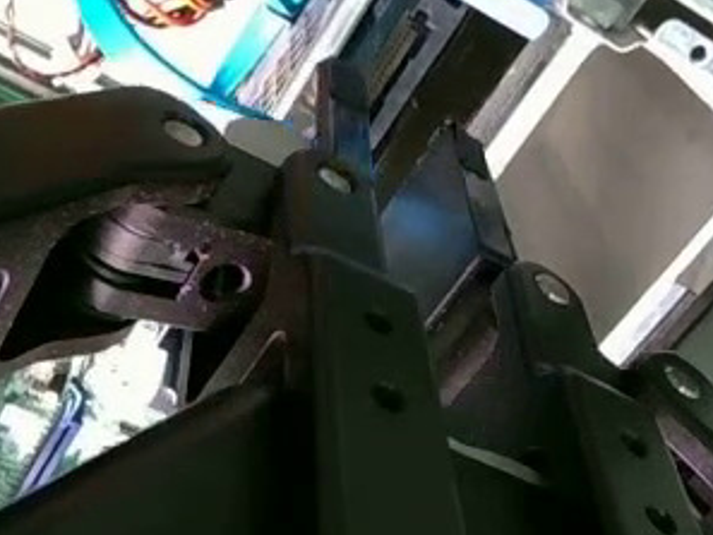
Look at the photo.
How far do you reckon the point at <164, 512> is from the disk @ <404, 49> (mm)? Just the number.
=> 120
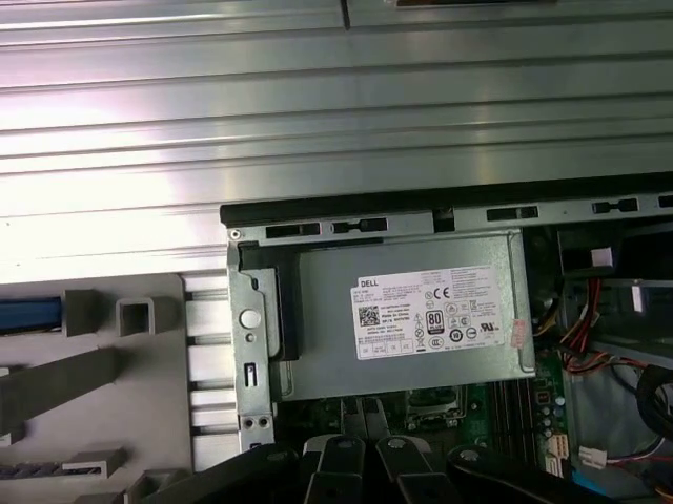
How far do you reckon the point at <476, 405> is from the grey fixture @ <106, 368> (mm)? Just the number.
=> 315
